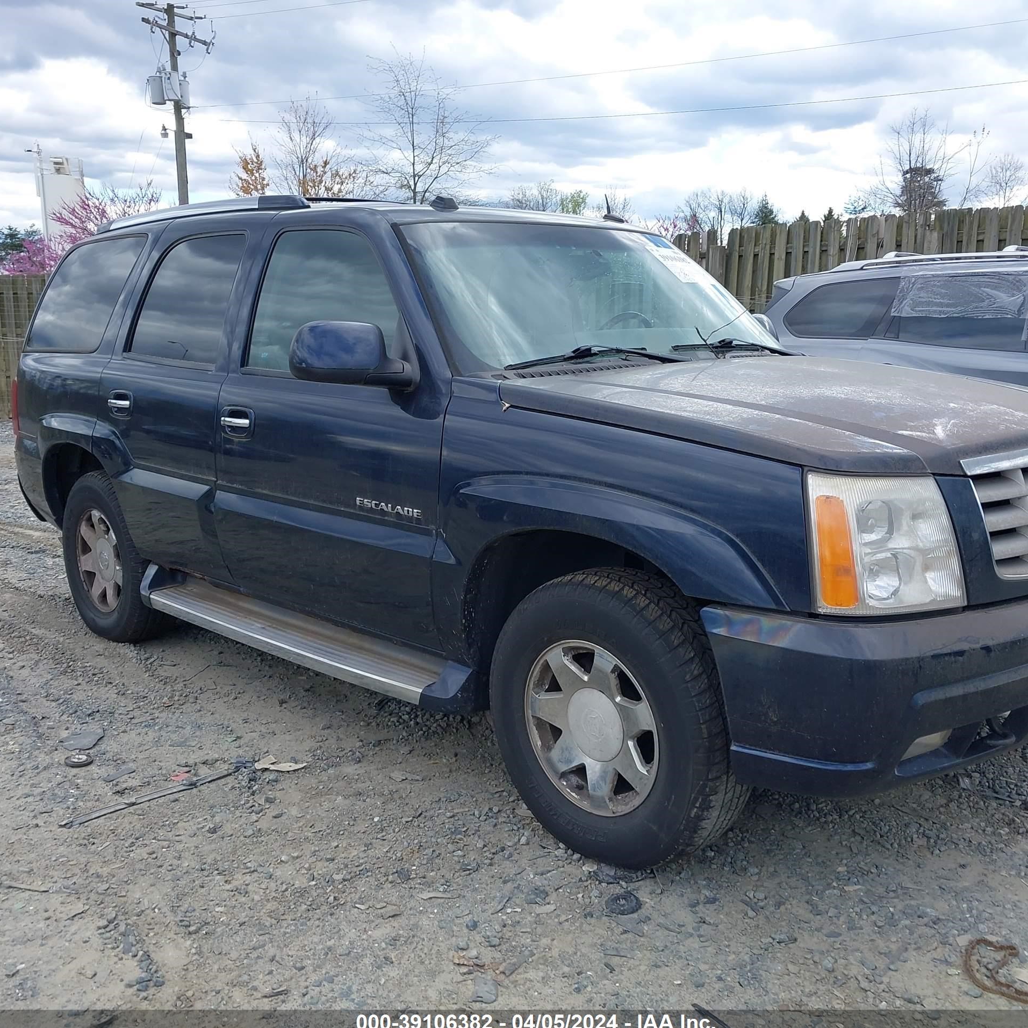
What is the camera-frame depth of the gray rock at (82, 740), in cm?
410.9
